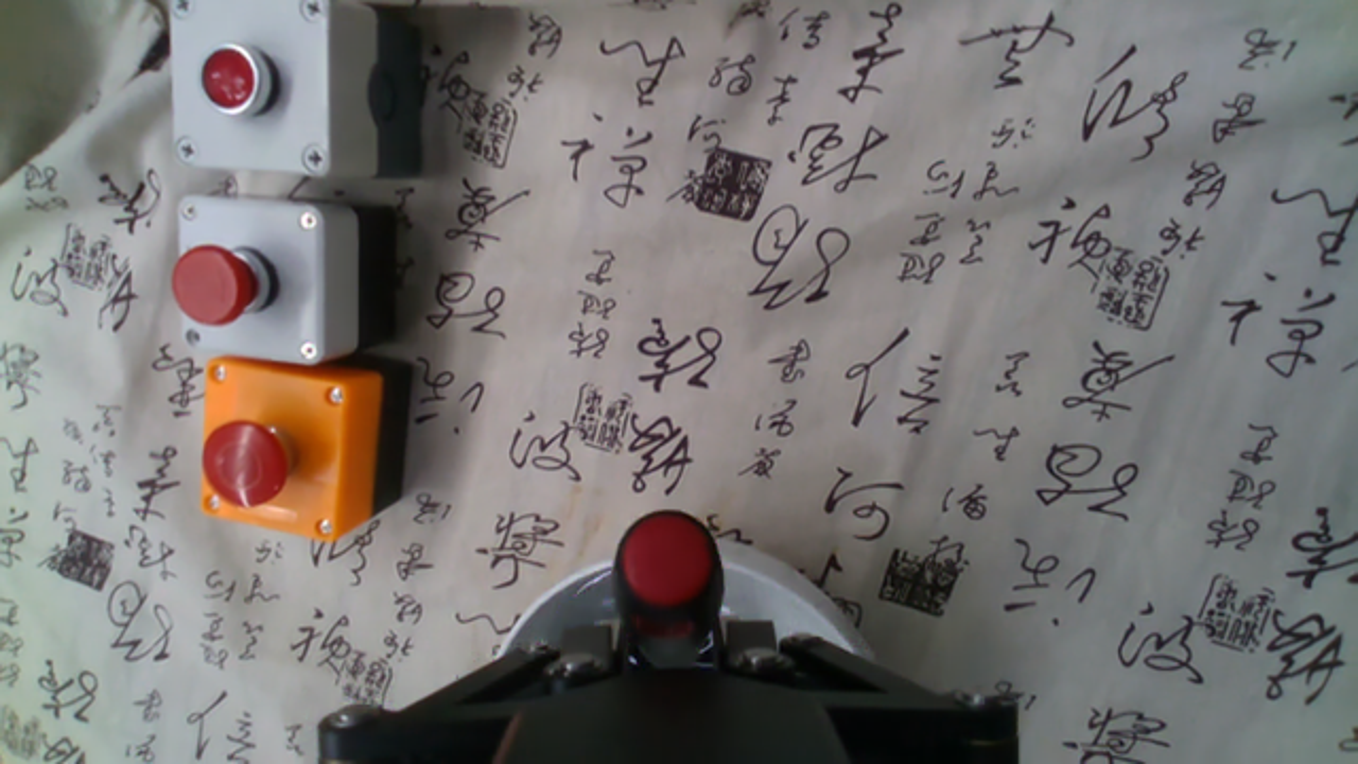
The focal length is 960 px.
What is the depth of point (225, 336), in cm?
43.9
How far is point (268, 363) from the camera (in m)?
0.447
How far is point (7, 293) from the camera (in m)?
0.536
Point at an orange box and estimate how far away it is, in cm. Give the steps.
Location: (304, 425)
Opposite edges: (203, 445), (401, 452)
Size in pixels = √((401 - 203)² + (452 - 445)²) = 198 px
Real size ≈ 9.2 cm
Distance from the camera = focal length · real size / size in pixels = 960 · 9.2 / 198 = 44.6 cm
